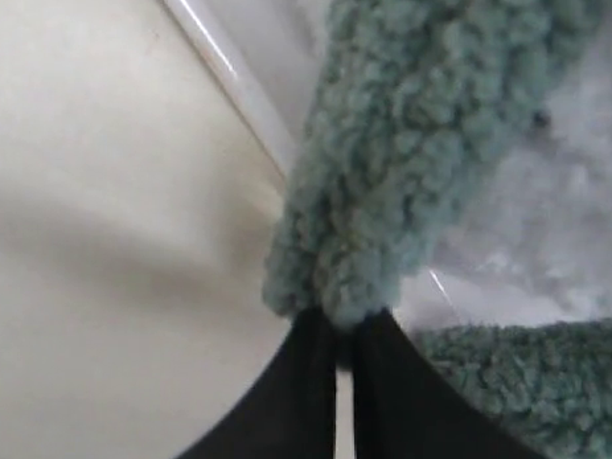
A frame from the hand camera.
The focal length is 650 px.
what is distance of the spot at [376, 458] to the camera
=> 83 mm
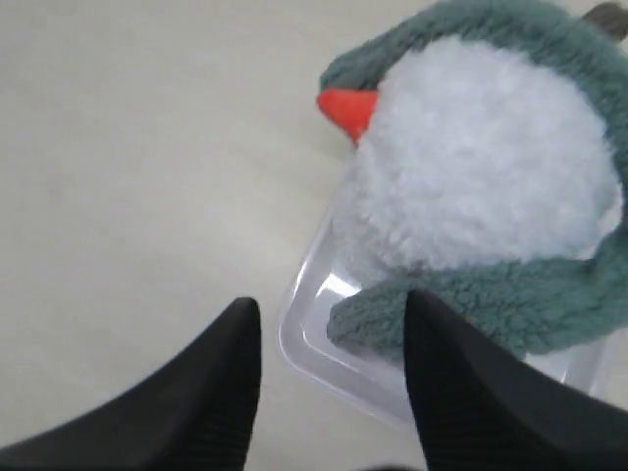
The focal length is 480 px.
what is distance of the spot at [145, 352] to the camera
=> 351 mm
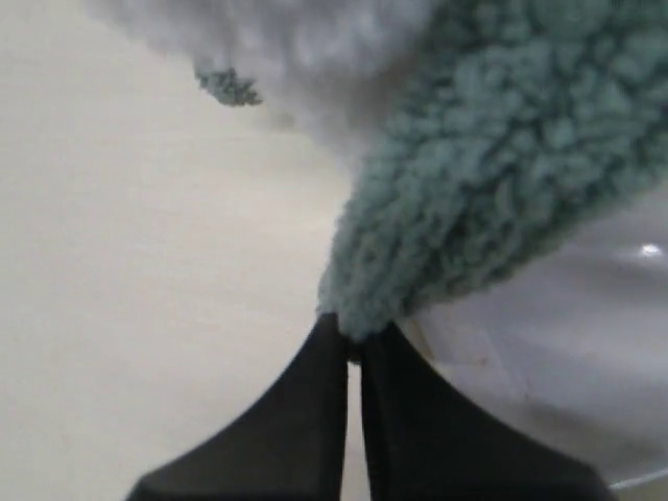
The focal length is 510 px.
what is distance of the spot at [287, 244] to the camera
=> 203 mm
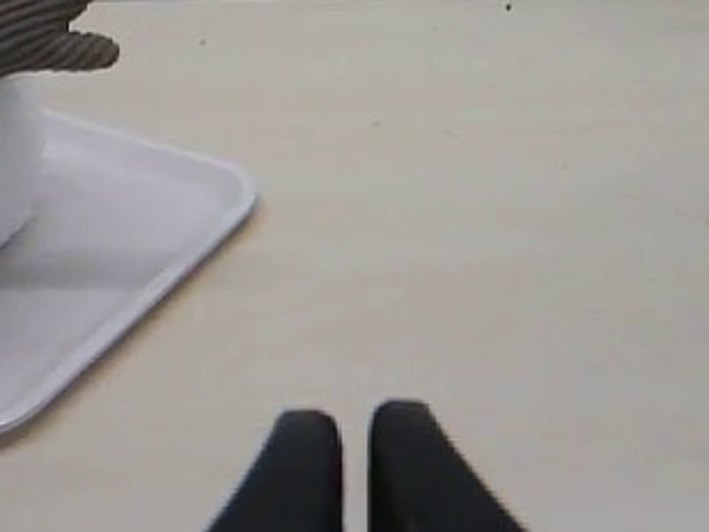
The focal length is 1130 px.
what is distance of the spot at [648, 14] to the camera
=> 669 mm
